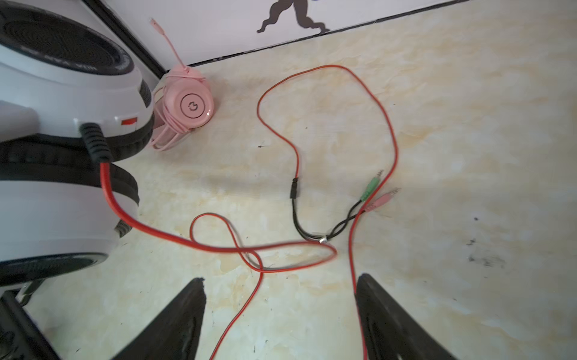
Seen from the camera, the green plug at pixel column 370, row 188 lies at a depth of 10.5 inches.
The left/right gap between the gripper fingers and the pink headset at pixel column 190, row 103 measures 7.5 inches left.
The separation between the fingertips and the black splitter at pixel column 294, row 188 measures 8.2 inches.
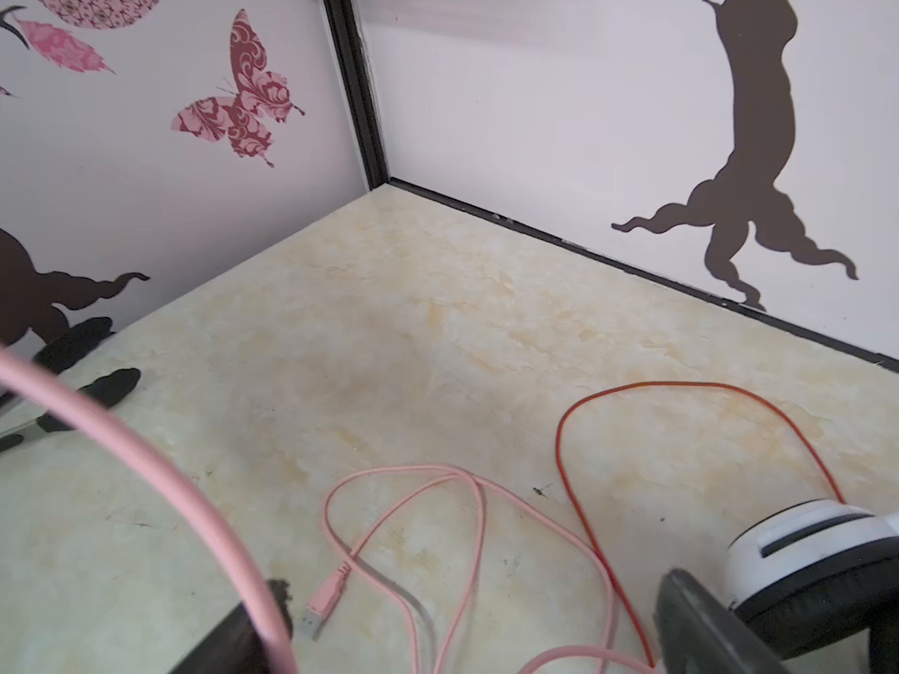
Seen from the camera, the white headset at pixel column 808, row 535 lies at a depth of 9.4 inches.
The left/right gap between the gripper fingers and the white headset at pixel column 808, row 535 measures 7.0 inches right.
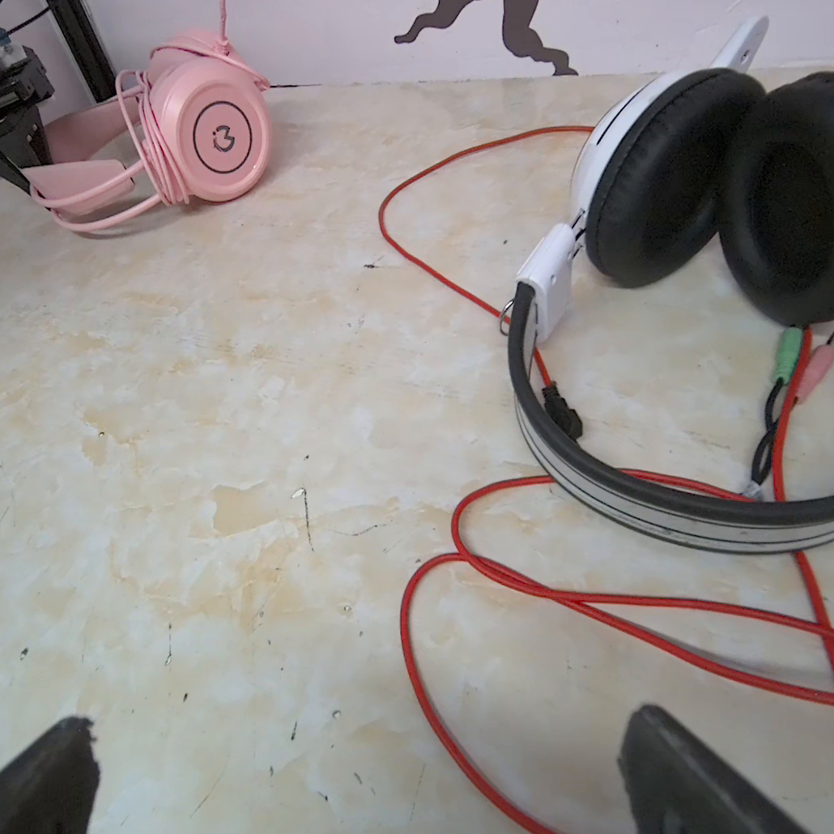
Seen from the camera, the white headphones at pixel column 763, row 195 lies at a depth of 10.6 inches.
The left/right gap between the gripper fingers and the white headphones at pixel column 763, row 195 measures 8.1 inches right.
